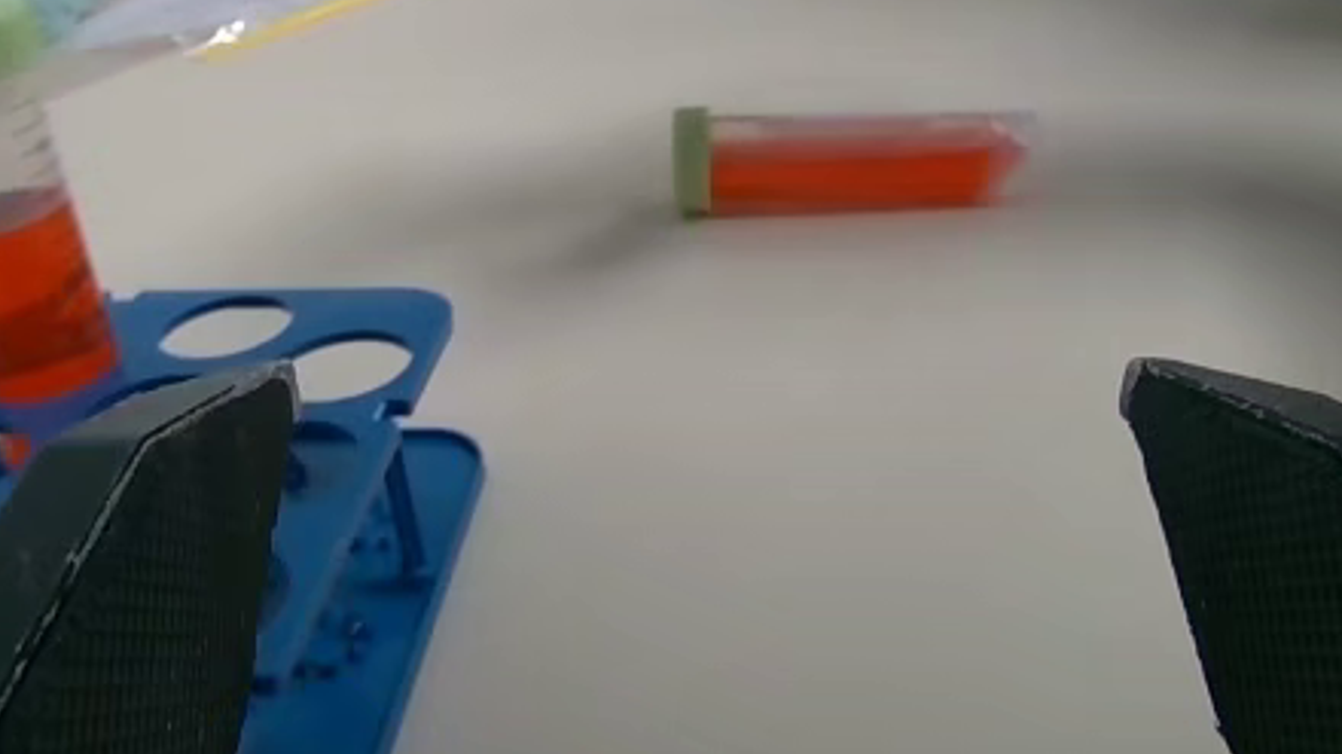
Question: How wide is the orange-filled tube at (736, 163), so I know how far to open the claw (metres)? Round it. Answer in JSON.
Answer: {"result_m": 0.03}

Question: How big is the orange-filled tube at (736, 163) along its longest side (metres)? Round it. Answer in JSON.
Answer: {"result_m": 0.11}

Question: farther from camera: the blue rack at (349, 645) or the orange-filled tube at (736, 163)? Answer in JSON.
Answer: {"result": "orange-filled tube"}

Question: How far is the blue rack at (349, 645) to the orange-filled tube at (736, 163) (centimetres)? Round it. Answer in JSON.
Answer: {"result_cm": 21}

